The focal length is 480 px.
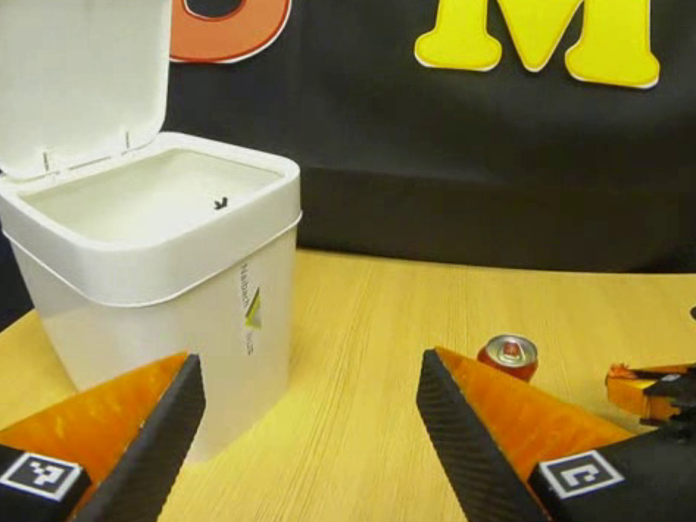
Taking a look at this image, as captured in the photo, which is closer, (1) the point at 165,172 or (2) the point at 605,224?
(1) the point at 165,172

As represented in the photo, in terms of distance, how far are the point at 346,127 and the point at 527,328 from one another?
15.60 inches

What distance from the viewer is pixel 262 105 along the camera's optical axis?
0.609 meters

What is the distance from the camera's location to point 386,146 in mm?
614

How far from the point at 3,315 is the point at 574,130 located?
1.043 meters

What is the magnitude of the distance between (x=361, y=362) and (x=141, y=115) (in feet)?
1.274

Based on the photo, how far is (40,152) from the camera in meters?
0.307

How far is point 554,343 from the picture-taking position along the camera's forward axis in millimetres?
571

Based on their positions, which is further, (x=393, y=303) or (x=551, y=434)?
(x=393, y=303)

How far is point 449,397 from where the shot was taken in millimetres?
126

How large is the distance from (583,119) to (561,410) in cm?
55.8

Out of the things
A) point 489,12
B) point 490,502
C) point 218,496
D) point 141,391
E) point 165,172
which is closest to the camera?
point 490,502

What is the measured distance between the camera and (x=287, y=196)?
34.3 centimetres

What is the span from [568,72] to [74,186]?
580mm

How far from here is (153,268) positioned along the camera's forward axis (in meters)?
0.246

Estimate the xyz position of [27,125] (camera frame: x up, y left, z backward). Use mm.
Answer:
(105, 246, -285)

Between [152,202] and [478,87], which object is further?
[478,87]

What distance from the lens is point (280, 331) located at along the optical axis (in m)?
0.417

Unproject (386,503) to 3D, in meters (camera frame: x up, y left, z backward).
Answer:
(-0.249, -0.036, -0.368)

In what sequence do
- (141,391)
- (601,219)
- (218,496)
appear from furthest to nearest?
(601,219) → (218,496) → (141,391)

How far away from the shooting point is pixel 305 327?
0.595m

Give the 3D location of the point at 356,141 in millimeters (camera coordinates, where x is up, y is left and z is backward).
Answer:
(182, -13, -618)
